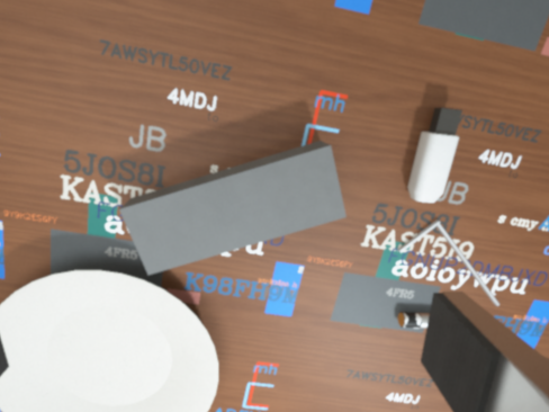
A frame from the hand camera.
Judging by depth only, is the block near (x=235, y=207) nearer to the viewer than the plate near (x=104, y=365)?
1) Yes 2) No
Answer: 1
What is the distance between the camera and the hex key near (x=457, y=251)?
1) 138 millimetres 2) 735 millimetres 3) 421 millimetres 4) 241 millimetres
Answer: 4
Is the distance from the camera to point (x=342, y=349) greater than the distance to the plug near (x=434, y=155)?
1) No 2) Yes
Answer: 2
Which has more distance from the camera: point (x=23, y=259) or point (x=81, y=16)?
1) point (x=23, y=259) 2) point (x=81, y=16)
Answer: 1
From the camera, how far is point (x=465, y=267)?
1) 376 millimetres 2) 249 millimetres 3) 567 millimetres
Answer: 2
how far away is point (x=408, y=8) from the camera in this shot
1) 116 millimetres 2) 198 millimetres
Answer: 2
